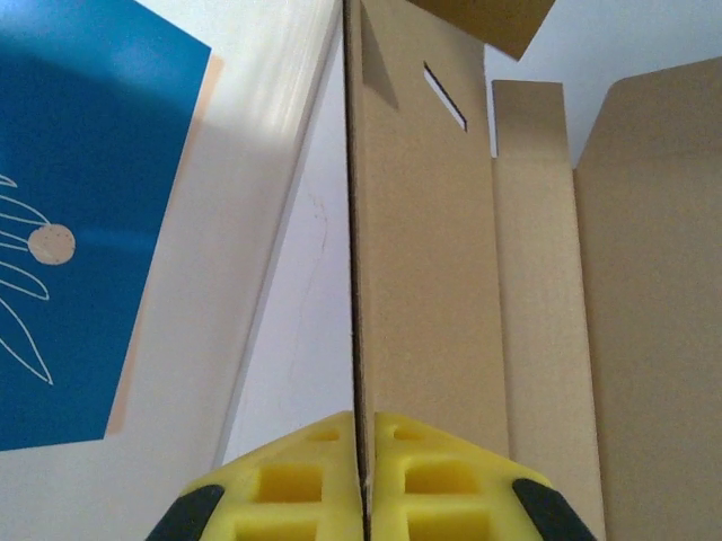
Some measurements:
* **depth at the surface at column 6, row 136:** 346 mm
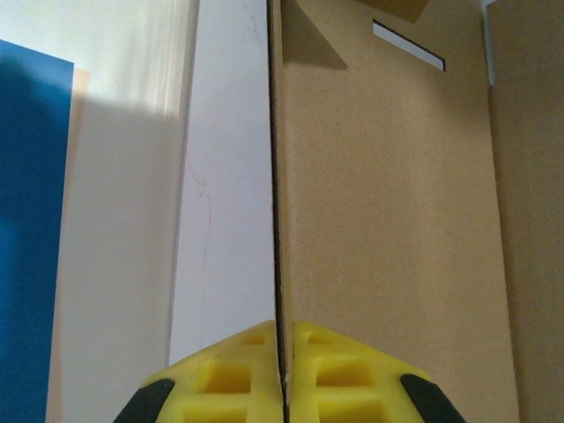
* **depth at the surface at column 122, row 400:** 447 mm
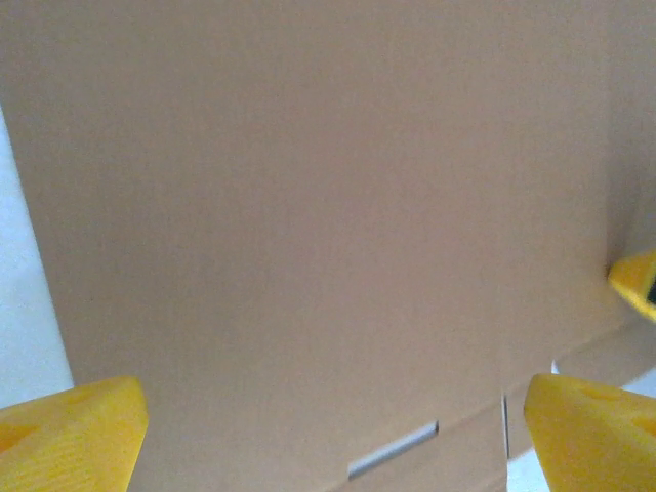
* **depth at the surface at column 218, row 186:** 156 mm
